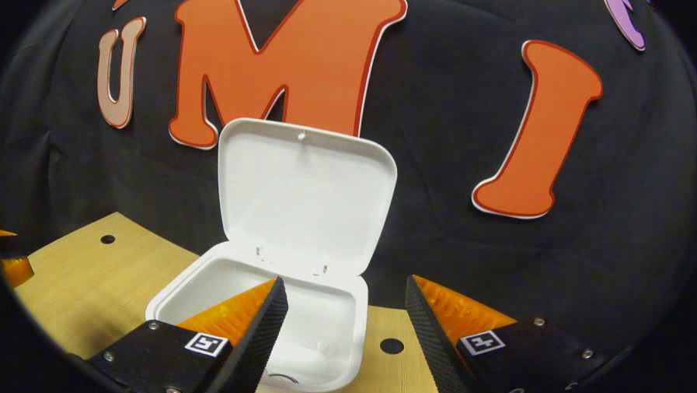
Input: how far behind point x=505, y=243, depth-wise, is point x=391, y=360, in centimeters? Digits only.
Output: 5.6
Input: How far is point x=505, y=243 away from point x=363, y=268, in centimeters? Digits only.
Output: 26.0
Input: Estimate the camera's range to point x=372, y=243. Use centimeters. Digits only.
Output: 27.1
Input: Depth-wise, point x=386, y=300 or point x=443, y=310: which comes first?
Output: point x=443, y=310
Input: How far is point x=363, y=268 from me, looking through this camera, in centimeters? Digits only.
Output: 29.0
